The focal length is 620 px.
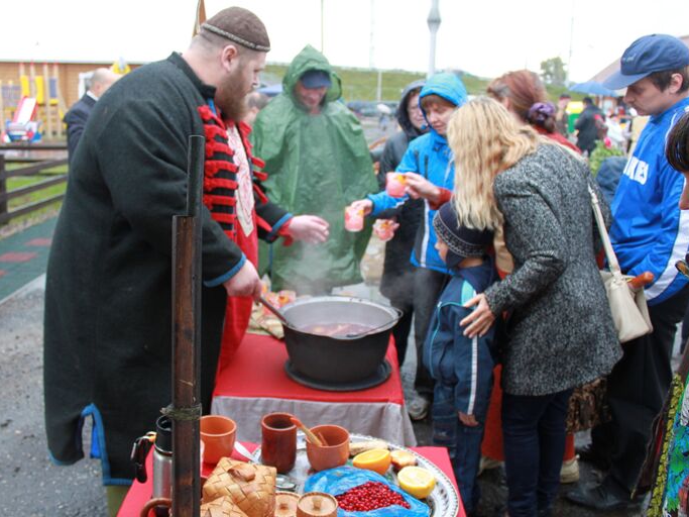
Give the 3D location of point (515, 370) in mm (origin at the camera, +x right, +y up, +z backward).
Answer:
(663, -431, -2424)

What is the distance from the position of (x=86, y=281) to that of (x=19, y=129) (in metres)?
17.1

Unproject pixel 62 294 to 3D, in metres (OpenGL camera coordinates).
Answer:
(-1.04, -0.13, -2.29)

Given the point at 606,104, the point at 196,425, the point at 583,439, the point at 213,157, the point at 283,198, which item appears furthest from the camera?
the point at 606,104

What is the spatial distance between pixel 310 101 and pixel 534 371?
2.71 metres

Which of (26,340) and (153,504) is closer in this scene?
(153,504)

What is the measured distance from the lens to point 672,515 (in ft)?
4.97

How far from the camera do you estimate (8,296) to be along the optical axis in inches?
236

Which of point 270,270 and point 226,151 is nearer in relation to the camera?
point 226,151

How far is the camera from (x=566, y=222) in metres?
2.34

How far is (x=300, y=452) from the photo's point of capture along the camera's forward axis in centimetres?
189

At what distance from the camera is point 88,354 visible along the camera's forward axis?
2282 mm

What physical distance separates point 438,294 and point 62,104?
20635 mm

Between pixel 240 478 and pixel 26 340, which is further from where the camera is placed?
pixel 26 340

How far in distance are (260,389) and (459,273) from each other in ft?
3.00

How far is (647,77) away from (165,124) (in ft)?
6.59

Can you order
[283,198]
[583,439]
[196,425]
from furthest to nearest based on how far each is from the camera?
[283,198], [583,439], [196,425]

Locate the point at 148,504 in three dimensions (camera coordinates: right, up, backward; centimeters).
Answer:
(-39, -49, -123)

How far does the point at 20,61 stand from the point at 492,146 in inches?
965

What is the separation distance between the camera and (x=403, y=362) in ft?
14.5

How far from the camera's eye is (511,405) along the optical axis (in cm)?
256

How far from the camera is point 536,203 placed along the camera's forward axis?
2.25m

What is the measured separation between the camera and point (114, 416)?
2.31m
